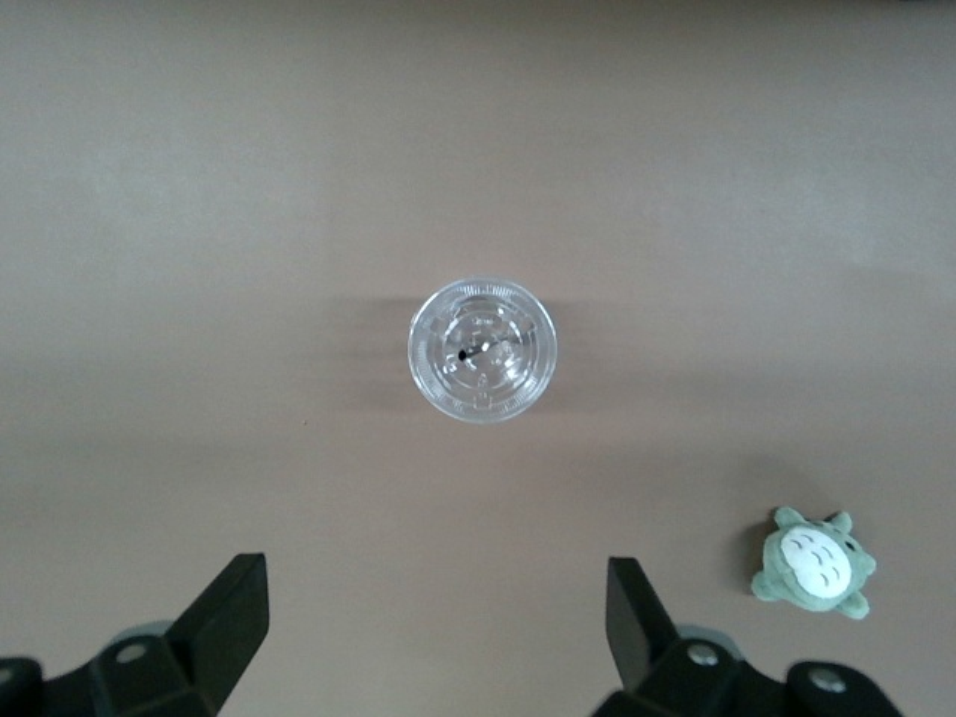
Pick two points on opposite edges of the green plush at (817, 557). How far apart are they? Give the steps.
Physical size ≈ 8.3 cm
Edges: (808, 608), (824, 521)
Size in the image = √((824 − 808)² + (608 − 521)²) = 88 px
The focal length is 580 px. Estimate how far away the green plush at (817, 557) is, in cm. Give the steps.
Distance from the camera = focal length × physical size ÷ size in the image = 580 × 8.3 ÷ 88 = 54.7 cm
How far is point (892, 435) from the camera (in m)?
0.555
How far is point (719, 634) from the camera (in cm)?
58.6
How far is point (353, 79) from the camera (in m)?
0.485
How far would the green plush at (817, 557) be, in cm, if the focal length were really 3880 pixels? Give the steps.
Distance from the camera = focal length × physical size ÷ size in the image = 3880 × 8.3 ÷ 88 = 366.0 cm
